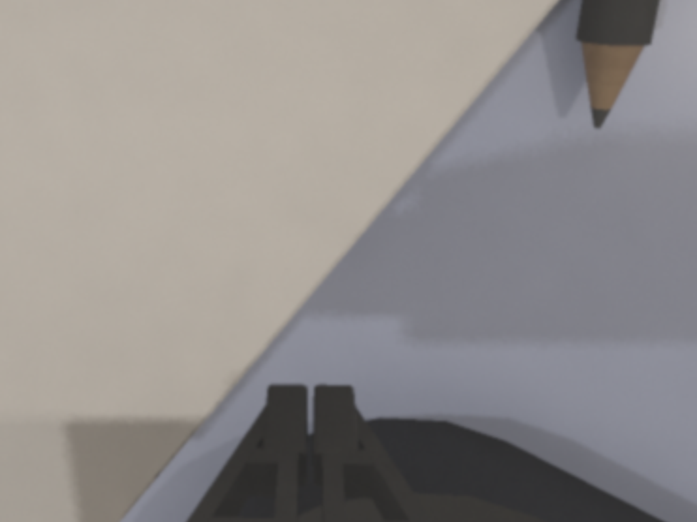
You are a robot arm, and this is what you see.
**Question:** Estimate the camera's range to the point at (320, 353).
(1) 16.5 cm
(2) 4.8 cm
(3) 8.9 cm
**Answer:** (1)

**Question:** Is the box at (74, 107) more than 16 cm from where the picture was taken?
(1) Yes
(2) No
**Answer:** (2)

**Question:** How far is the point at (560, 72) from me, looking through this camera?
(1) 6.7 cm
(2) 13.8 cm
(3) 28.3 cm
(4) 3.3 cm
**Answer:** (2)

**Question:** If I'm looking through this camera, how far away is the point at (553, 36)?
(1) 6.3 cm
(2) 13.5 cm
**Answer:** (2)

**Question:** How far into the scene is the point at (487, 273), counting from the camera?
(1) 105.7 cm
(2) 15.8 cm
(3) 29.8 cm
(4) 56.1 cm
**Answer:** (2)

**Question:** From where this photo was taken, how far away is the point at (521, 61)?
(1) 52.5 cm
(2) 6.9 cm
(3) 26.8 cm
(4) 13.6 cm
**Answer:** (4)

